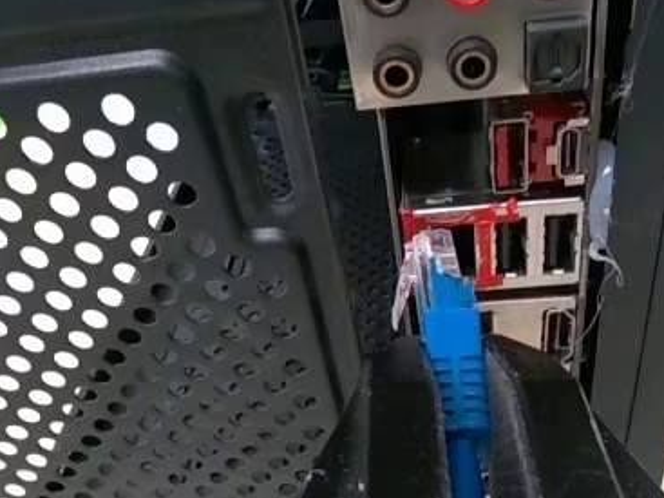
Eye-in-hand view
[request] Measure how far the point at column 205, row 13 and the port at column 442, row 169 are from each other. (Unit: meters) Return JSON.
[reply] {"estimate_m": 0.048}
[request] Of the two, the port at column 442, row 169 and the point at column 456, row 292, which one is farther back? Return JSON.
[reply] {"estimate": "port at column 442, row 169"}
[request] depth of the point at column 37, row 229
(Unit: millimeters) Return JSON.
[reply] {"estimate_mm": 127}
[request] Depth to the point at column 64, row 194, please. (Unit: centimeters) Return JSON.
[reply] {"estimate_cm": 12.2}
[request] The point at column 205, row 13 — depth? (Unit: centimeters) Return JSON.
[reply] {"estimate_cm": 10.2}
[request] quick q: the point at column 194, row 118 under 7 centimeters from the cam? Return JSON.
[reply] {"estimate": false}
